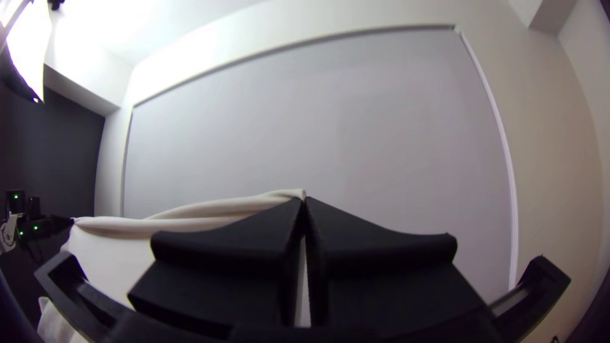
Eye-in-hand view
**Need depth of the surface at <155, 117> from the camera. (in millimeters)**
982 mm

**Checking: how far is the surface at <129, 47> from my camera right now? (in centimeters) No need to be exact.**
105 cm

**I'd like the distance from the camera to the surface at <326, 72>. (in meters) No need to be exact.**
0.78 m

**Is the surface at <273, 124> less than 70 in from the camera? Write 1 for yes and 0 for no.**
1

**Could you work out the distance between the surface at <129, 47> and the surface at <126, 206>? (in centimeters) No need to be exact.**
108 cm

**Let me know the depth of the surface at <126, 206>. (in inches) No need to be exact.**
35 in

